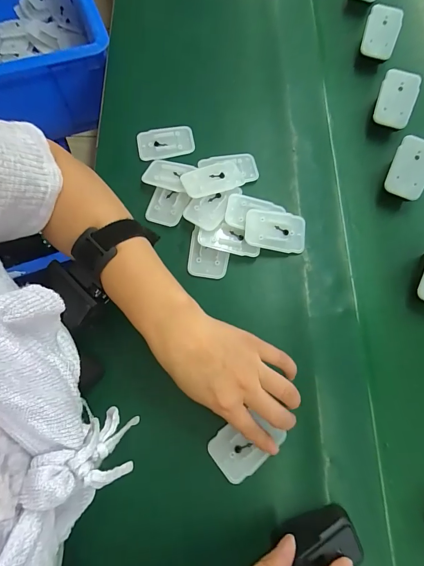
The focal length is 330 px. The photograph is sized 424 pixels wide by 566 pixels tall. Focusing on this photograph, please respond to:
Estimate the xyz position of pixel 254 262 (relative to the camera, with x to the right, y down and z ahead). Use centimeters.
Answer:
(4.7, -2.3, 36.0)

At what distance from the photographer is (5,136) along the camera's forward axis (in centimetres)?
24.9

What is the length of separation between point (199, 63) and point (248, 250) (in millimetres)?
330

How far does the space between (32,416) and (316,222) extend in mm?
319

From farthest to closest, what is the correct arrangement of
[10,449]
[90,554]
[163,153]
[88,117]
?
[88,117], [163,153], [90,554], [10,449]

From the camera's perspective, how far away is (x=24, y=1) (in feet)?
1.988

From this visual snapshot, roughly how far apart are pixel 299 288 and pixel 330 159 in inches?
6.30

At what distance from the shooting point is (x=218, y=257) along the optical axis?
0.361m

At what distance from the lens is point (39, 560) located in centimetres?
17.8

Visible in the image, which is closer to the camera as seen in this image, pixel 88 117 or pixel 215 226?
pixel 215 226

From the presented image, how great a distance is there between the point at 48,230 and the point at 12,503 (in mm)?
212

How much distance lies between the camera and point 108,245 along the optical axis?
0.912ft

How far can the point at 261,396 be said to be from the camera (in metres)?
0.271

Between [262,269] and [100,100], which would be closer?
[262,269]

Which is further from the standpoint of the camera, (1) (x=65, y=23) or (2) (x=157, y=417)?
(1) (x=65, y=23)

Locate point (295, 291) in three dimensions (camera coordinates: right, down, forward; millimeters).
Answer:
(90, 9, 352)

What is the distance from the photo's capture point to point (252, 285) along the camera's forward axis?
14.02 inches

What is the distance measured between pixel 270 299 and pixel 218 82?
14.86 inches

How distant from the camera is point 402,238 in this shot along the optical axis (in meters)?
0.384

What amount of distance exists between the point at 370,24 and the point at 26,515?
58.8 cm

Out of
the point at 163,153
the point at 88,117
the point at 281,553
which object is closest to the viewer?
the point at 281,553

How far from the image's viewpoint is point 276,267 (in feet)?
1.172

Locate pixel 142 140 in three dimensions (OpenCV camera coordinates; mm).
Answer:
(-87, -178, 411)
